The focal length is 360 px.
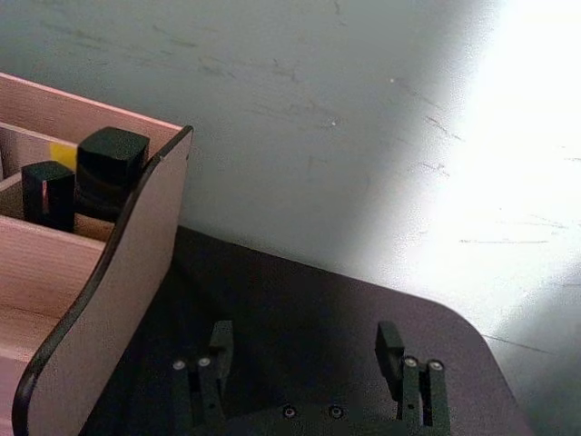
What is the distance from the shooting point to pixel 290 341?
29.8cm

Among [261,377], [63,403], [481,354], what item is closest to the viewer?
[63,403]

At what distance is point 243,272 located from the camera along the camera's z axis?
1.148ft

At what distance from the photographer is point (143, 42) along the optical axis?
311mm

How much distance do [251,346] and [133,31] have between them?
0.284m

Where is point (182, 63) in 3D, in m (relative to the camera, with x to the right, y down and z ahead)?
(-0.095, -0.138, 0.317)

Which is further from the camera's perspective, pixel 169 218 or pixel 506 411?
pixel 506 411

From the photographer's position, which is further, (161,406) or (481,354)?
(481,354)

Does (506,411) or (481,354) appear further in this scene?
(481,354)

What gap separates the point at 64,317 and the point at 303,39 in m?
0.269

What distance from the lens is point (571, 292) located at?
1.368 ft

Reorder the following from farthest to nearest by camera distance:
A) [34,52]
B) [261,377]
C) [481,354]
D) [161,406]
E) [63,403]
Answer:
1. [481,354]
2. [34,52]
3. [261,377]
4. [161,406]
5. [63,403]

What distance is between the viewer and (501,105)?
0.318 meters

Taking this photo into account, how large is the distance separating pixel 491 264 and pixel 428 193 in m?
0.124

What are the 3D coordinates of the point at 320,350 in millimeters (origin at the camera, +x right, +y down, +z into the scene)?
(27, 111, 301)

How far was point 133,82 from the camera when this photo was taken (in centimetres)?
32.8

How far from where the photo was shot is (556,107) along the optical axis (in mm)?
316

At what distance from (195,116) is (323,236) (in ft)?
0.599

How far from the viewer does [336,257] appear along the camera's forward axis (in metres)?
0.411

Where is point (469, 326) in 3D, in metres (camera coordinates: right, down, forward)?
(0.198, 0.119, 0.388)

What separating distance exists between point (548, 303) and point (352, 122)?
1.092 ft

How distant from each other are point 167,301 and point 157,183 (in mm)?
121

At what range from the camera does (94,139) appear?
18.6 cm
